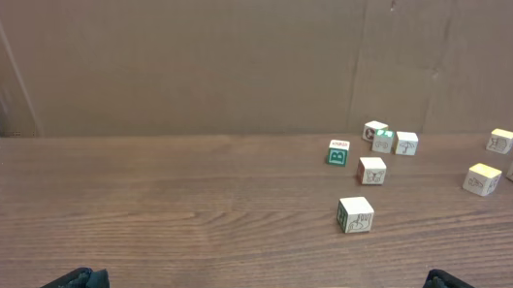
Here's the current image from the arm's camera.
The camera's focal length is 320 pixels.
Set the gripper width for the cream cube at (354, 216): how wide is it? 3.8 cm
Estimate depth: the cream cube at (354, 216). 34.8 cm
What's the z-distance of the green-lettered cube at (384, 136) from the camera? 53.0 cm
